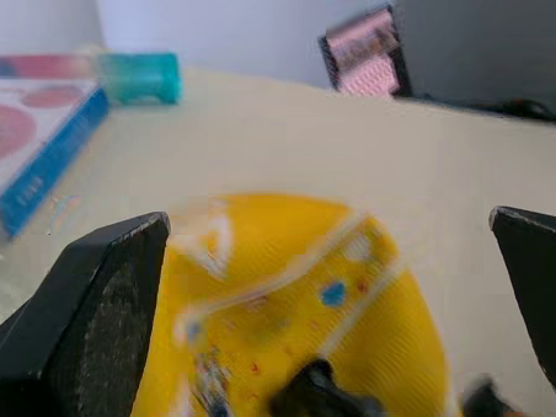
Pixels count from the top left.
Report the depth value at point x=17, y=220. about 38.7 cm
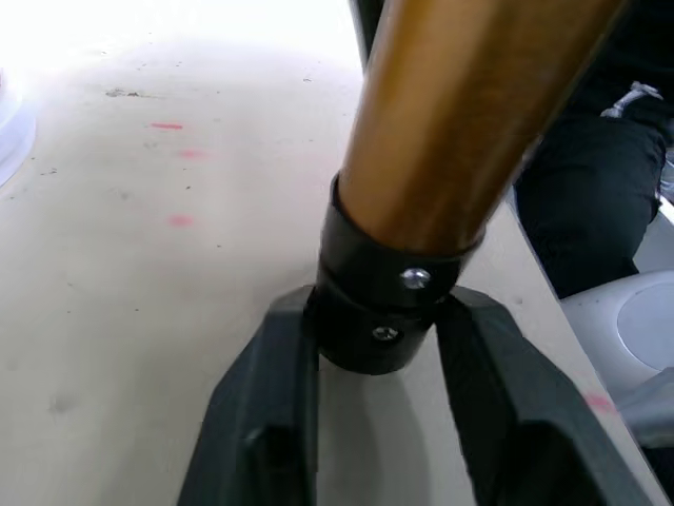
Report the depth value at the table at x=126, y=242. about 11.6 cm
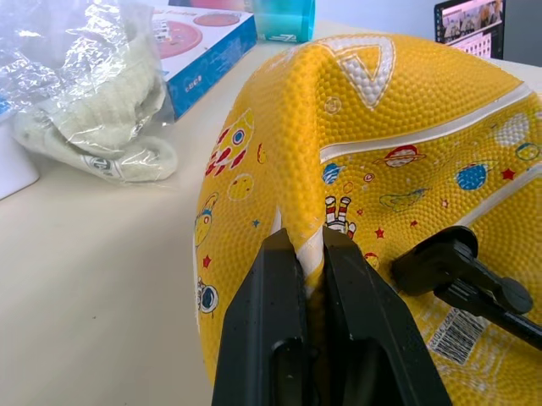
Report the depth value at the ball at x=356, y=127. about 10.7 cm
